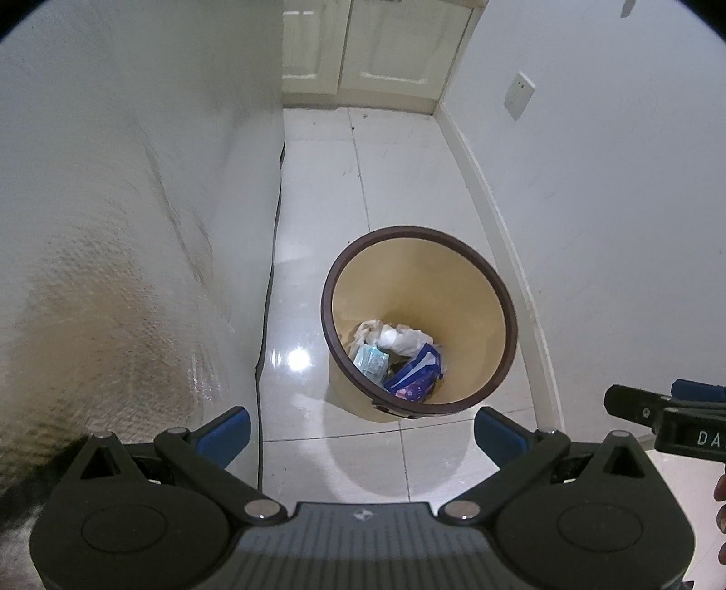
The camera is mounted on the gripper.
Measured from the camera, pixel (340, 68) is 0.780m away.
The distance separating pixel (507, 159) and pixel (382, 442) is roughly 0.679m.
In camera coordinates, pixel (507, 159) has a depth of 0.671m.
The distance between the lens and pixel (583, 190) is 0.469m.
